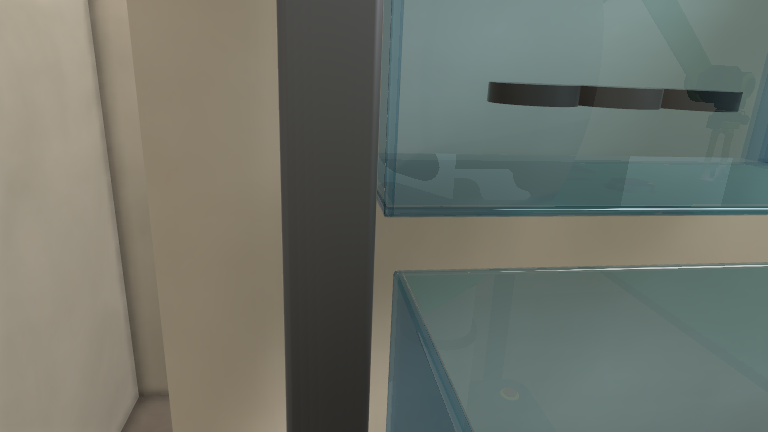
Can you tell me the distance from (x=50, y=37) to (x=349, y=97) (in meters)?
1.086

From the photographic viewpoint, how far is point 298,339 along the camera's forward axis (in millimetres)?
268

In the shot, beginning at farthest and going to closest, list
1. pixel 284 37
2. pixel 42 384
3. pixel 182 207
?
pixel 42 384 → pixel 182 207 → pixel 284 37

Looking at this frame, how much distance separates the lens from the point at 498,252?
0.484 meters

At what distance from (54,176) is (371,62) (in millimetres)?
1058

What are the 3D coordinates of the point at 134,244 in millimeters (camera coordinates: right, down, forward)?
(-713, 81, 1378)

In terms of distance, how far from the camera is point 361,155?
243 millimetres

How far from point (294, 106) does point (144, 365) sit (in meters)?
1.530

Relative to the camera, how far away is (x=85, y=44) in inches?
46.15

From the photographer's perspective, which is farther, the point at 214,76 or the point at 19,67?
the point at 19,67

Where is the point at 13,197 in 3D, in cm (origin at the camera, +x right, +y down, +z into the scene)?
(-68.0, -3.4, 88.6)

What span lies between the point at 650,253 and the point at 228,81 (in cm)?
45.2

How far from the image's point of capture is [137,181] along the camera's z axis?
132.8cm

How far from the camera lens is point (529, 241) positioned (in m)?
0.486

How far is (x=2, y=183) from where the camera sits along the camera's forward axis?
854 mm

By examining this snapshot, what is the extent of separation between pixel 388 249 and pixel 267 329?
5.61 inches

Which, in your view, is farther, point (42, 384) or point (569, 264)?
point (42, 384)

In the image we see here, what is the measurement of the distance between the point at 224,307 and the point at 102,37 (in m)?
1.079

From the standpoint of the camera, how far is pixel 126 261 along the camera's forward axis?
138.9 centimetres

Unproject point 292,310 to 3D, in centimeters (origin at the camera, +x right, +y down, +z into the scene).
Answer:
(-5.0, 5.1, 26.3)

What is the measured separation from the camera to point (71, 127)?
1.101 meters

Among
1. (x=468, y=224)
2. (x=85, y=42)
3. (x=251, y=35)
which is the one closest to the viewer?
(x=251, y=35)

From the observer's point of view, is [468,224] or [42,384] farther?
[42,384]
